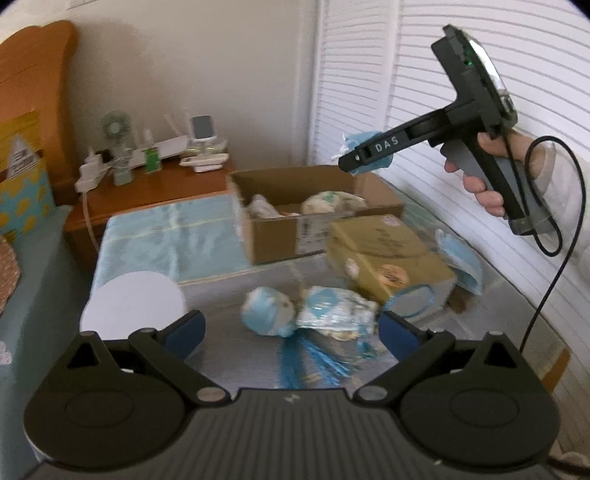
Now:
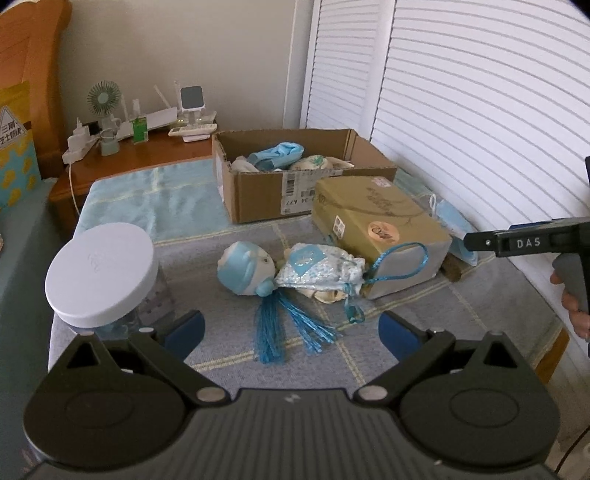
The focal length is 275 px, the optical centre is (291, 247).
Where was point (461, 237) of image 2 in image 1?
[466, 270]
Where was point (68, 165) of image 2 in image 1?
[82, 194]
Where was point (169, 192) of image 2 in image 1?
[188, 229]
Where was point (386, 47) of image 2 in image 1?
[392, 73]
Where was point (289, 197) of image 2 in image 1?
[304, 238]
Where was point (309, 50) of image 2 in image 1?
[315, 76]
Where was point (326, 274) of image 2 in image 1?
[342, 317]
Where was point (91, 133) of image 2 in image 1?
[104, 162]
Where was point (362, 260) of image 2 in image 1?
[374, 304]
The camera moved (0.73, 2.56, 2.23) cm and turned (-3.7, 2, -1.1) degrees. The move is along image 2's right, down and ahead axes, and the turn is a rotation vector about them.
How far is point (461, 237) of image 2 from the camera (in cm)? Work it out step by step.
Same point in image 1: (466, 270)
Lens distortion: too large to triangulate
Estimated depth ≈ 28.5 cm
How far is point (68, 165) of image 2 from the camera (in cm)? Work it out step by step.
Same point in image 1: (82, 194)
Lens distortion: too large to triangulate
Estimated depth ≈ 56.0 cm
